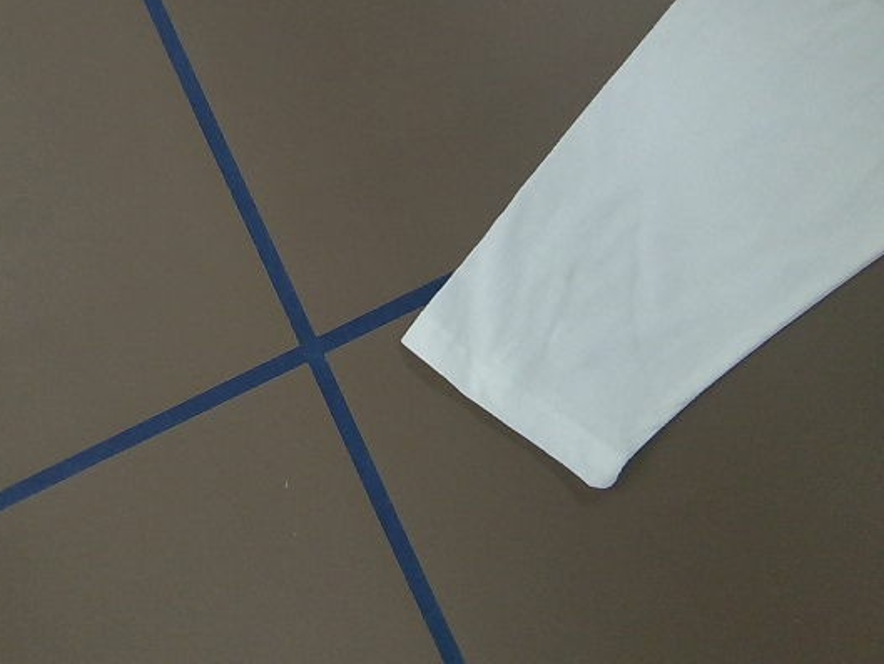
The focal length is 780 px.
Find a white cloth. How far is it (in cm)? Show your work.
Location: (707, 199)
Edge pixels: (614, 77), (850, 275)
Span in the image = sqrt((850 - 614)^2 + (275 - 77)^2) = 308 px
True span: about 15.5 cm
Depth = focal length * true span / span in the image = 780 * 15.5 / 308 = 39.3 cm
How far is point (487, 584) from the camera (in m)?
0.396
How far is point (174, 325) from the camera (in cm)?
43.7
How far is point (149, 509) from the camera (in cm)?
42.5
